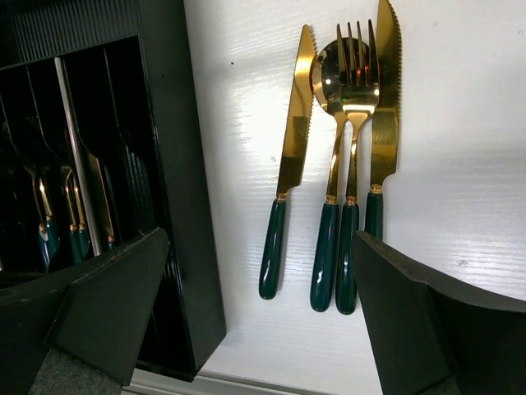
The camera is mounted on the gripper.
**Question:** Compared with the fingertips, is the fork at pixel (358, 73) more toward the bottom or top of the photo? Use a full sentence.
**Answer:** The fork at pixel (358, 73) is nearer the top of the photo than the fingertips.

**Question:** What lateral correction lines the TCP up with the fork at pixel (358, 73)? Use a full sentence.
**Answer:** To line the gripper up with the fork at pixel (358, 73), it needs to move 2.3 in to the right.

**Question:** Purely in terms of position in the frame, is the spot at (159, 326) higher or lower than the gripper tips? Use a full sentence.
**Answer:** The spot at (159, 326) is lower in the frame.

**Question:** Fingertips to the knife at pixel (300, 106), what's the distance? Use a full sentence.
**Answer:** From the fingertips, the distance to the knife at pixel (300, 106) comes to 4.2 in.

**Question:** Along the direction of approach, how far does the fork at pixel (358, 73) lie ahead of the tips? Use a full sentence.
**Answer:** The fingertips would come level with the fork at pixel (358, 73) after a forward move of 3.8 in.

